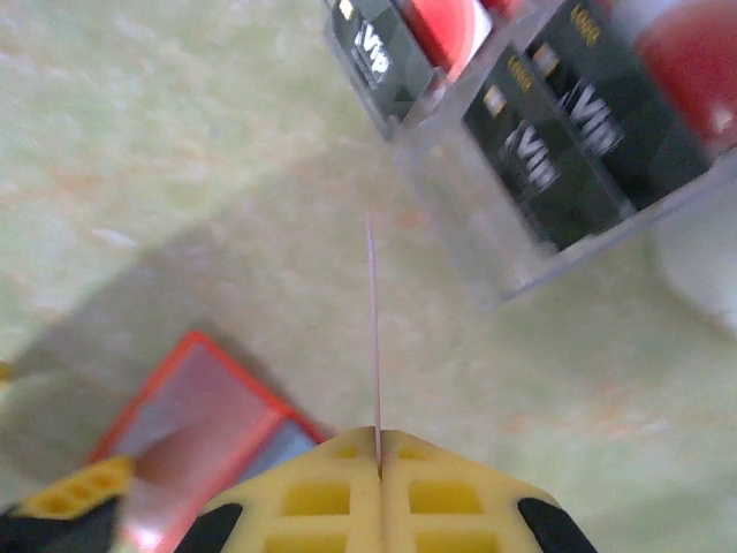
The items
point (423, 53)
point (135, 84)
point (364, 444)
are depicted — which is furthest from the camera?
point (135, 84)

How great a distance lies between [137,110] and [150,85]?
0.02 m

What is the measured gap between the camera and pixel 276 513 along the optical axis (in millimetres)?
63

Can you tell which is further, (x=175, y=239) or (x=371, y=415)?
(x=175, y=239)

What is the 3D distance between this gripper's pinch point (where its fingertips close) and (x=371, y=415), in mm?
149

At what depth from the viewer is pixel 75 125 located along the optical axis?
28.3 cm

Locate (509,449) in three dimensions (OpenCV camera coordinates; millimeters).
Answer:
(70, 88, 228)

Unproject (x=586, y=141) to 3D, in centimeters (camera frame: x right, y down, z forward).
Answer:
(8.9, -5.6, 18.3)

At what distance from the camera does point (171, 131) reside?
0.907ft

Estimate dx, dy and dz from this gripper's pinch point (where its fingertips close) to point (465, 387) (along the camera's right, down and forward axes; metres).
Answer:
(0.048, 0.021, 0.142)

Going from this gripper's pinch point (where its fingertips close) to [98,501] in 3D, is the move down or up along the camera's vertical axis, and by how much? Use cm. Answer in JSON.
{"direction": "down", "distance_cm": 6.0}

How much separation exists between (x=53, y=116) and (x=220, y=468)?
24.4 cm

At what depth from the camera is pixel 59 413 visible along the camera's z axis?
25.1 cm

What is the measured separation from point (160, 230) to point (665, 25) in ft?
0.86

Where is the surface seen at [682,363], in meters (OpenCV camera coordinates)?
(0.160, 0.044, 0.228)

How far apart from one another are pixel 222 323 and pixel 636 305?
0.737ft

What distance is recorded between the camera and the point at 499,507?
6.2 cm

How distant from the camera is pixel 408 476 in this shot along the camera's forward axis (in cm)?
7.1

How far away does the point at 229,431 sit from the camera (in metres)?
0.24

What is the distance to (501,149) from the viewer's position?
21.6 cm

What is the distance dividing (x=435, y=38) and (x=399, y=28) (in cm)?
2.1

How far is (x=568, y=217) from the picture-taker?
196 millimetres

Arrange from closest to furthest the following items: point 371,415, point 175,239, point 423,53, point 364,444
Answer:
point 364,444
point 423,53
point 371,415
point 175,239

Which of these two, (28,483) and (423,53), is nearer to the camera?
(423,53)

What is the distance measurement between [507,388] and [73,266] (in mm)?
260

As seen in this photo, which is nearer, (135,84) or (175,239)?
(175,239)

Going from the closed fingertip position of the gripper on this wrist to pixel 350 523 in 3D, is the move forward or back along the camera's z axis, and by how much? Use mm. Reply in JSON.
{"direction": "back", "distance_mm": 34}
